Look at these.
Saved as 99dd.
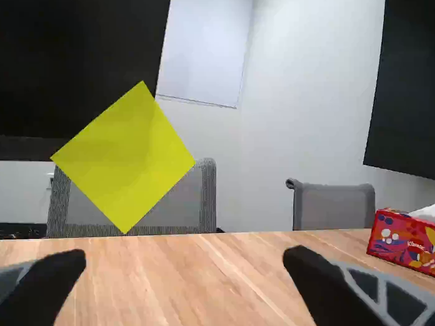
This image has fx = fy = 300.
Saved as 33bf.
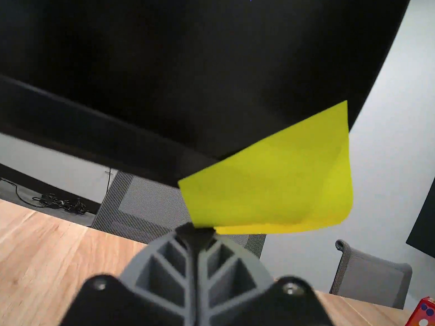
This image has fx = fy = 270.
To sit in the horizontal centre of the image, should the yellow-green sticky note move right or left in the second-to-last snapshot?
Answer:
right
